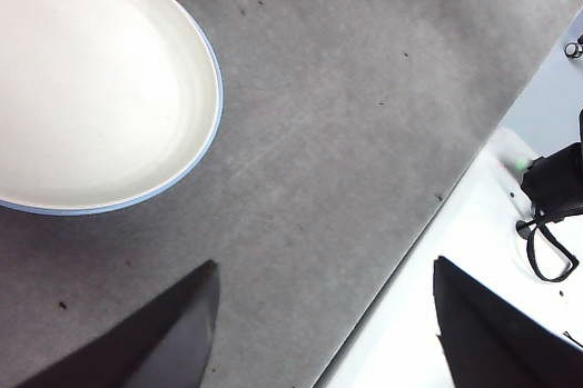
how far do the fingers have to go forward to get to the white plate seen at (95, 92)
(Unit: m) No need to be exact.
0.21m

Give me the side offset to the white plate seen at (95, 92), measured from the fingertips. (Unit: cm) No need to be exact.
left by 15cm

